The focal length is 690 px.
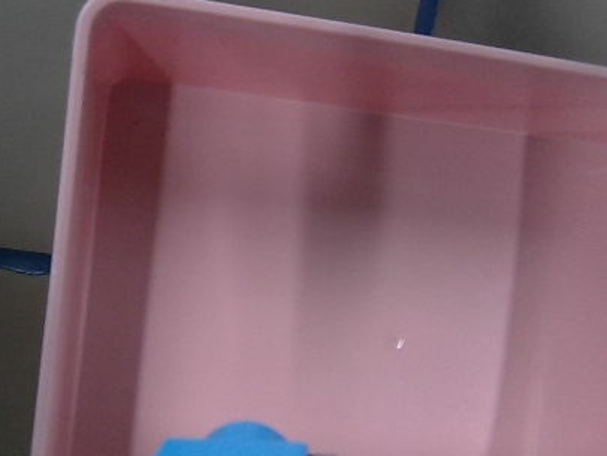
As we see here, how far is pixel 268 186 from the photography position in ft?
1.029

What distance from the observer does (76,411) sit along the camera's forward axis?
0.294 meters

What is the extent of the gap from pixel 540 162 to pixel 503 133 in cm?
2.4

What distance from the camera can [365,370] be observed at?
332mm

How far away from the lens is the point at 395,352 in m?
0.336

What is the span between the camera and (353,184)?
1.067ft

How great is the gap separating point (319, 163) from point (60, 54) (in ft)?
0.403

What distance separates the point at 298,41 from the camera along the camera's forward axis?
226mm

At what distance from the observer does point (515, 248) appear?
0.350 metres

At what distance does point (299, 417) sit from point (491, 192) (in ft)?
0.467

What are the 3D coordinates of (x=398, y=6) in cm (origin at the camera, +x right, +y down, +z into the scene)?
(4.4, -10.3, 33.0)

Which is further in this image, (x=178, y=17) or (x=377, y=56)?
(x=377, y=56)

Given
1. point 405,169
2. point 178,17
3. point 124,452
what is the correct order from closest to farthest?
point 178,17, point 124,452, point 405,169

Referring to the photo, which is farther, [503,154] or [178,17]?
[503,154]

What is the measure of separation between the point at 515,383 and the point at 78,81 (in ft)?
0.851

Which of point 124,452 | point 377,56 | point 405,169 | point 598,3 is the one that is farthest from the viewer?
point 598,3

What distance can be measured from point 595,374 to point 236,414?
0.187 m

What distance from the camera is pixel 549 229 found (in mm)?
355

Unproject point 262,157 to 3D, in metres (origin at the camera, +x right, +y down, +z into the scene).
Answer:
(-0.019, -0.032, 0.313)

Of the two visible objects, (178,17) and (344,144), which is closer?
(178,17)

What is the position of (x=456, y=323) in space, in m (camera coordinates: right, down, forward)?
(0.074, 0.047, 0.344)

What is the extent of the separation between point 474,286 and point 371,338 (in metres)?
0.058

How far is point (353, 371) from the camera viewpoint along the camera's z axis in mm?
330
